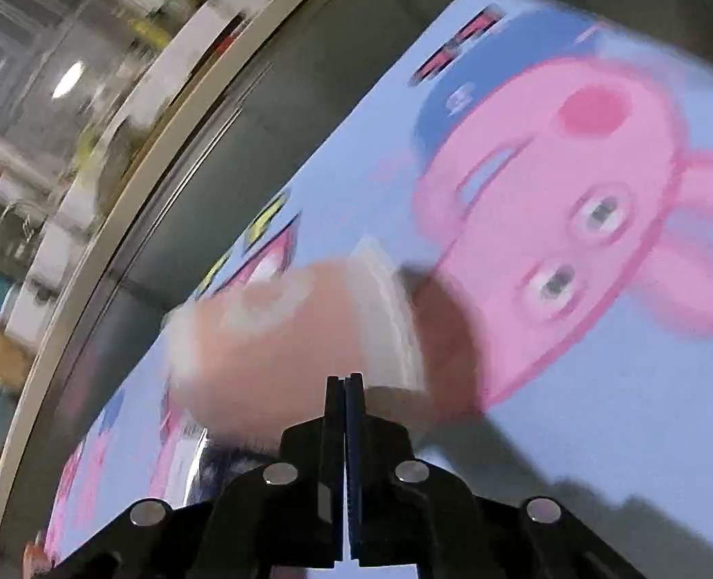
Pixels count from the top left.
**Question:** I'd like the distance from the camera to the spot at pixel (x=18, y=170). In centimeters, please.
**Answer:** 102

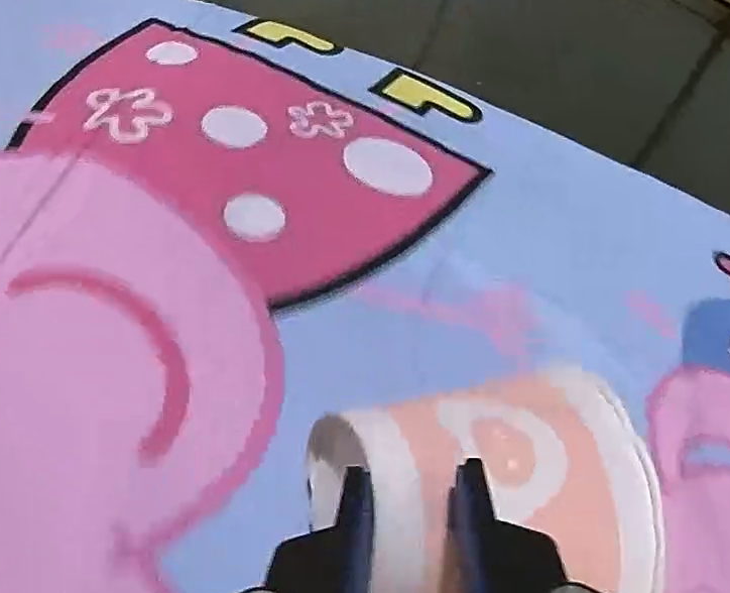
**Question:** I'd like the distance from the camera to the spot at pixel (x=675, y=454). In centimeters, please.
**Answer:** 21

